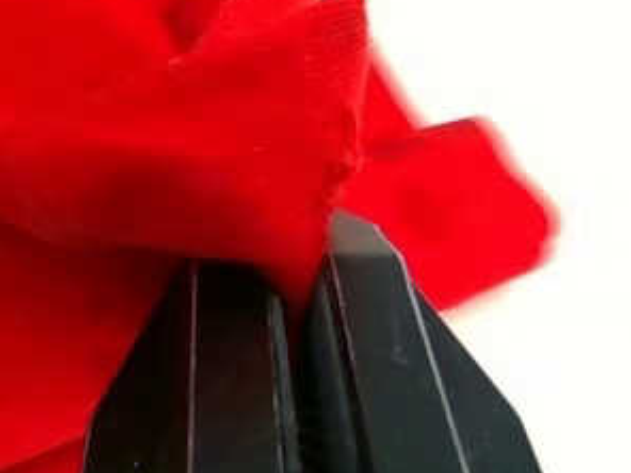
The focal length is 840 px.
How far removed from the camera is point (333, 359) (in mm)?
65

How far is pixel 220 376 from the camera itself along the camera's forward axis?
6.4 cm

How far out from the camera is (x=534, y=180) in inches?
7.19

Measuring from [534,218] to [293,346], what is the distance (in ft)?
0.381

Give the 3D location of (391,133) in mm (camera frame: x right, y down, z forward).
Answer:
(16, -22, 183)

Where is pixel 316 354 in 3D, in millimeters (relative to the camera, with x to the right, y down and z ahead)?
(0, 9, 67)

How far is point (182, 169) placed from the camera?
0.068 metres

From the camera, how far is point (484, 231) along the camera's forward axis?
6.79 inches

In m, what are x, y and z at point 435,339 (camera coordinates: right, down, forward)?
(0.009, 0.008, 0.068)

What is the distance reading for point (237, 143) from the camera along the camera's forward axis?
6.9cm

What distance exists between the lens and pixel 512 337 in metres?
0.158

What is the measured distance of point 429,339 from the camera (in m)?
0.068

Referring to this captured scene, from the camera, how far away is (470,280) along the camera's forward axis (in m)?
0.165
